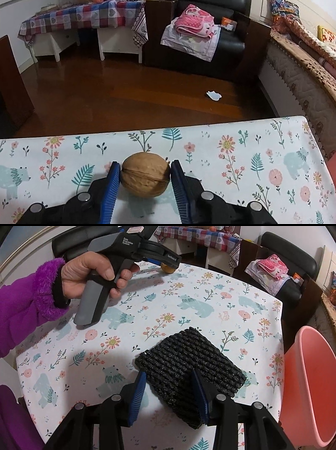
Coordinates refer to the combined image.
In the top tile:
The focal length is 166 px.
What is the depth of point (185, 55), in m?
1.096
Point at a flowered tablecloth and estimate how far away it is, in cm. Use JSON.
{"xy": [229, 157], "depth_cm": 15.4}
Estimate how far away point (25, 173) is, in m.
0.132
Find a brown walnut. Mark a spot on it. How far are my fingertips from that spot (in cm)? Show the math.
Where the fingertips would meet: pixel (145, 167), depth ≈ 13.1 cm
Brown walnut: pixel (144, 174), depth ≈ 11.2 cm
Forward = object depth - fingertip depth = 11.2 - 13.1 = -1.9 cm
Right of the fingertips ≈ -0.1 cm
Down from the fingertips ≈ 0.0 cm
Straight-line distance = √(forward² + right² + down²) = √((-1.9)² + (-0.1)² + 0.0²) = 1.9 cm
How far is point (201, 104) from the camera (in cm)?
97.0
